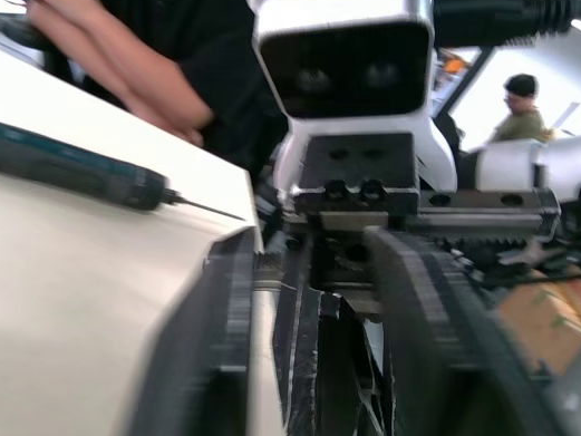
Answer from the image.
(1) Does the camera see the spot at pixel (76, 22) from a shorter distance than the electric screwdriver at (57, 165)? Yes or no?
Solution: No.
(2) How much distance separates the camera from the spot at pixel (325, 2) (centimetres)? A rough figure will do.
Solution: 10 centimetres.
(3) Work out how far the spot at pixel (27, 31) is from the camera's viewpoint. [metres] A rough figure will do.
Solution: 0.83 metres.
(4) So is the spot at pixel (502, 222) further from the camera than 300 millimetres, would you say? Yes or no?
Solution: No.
